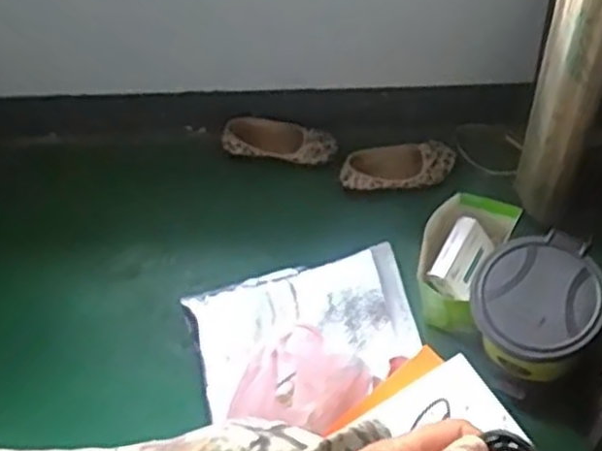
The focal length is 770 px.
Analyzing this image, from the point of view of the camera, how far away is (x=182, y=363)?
5.497 feet

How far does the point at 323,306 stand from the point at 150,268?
0.396 m

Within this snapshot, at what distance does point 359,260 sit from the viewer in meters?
1.609

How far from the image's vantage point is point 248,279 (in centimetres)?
165.7

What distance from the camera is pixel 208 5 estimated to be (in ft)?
5.770

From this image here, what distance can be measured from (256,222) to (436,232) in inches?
18.27

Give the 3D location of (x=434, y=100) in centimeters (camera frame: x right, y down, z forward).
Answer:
(31.8, -29.1, 181.1)

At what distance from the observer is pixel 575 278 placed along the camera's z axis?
124.1 centimetres

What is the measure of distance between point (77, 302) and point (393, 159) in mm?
749

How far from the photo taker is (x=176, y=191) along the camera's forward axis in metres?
1.796

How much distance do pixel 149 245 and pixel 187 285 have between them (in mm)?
121

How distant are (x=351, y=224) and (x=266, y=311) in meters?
0.282

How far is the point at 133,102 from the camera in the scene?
1.847 m

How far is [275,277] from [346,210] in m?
0.225

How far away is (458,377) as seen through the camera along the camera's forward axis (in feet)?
4.083

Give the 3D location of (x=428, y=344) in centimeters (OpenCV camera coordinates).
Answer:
(25.0, 23.3, 146.9)

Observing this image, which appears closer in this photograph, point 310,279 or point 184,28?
point 310,279

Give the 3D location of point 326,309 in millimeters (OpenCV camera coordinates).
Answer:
(57, 175, 1585)

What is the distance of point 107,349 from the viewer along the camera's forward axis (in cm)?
173.1
